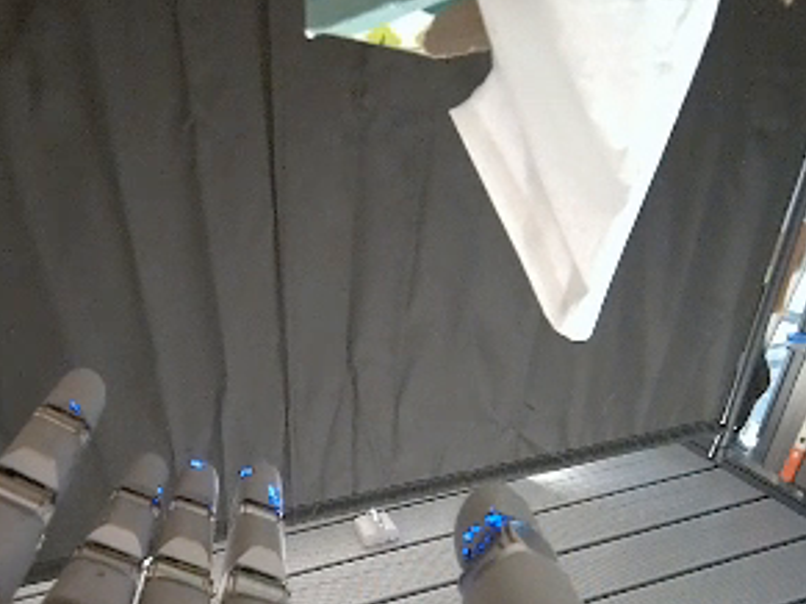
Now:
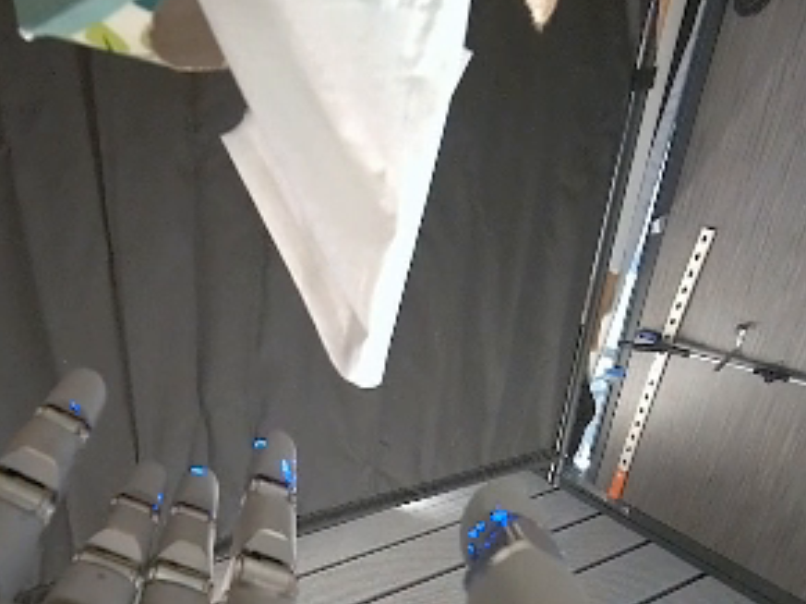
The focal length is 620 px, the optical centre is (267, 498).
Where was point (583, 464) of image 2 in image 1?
[750, 440]
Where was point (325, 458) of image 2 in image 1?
[466, 421]
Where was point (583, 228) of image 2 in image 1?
[776, 174]
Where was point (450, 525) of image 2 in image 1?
[591, 498]
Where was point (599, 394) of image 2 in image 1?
[776, 364]
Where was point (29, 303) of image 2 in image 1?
[202, 267]
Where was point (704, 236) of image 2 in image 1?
out of view
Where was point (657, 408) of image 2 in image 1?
out of view
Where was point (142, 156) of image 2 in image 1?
[311, 123]
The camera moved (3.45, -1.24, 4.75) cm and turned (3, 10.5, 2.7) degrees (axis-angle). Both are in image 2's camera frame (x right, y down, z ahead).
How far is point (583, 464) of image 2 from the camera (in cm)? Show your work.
In image 1: (750, 440)
Lens distortion: small
With the camera's turn undone = (750, 440) rotated by (-3, -10.5, -2.7) degrees = (585, 460)
Shift in y = 460 − 464 = -4 px, too small to triangulate
Depth ≈ 233.5 cm
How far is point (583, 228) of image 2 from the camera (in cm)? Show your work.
In image 1: (776, 174)
Lens distortion: small, but non-square pixels can throw off triangulation
Depth ≈ 94.9 cm
